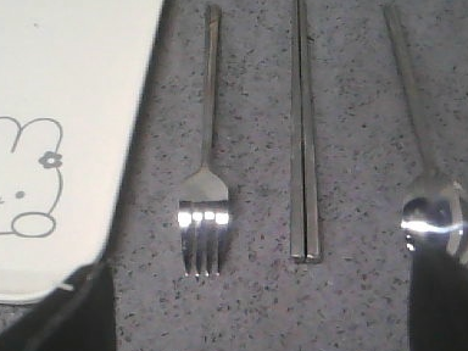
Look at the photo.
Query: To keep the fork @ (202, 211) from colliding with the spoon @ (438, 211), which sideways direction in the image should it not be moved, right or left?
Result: right
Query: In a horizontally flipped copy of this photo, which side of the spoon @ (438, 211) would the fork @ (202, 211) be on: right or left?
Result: right
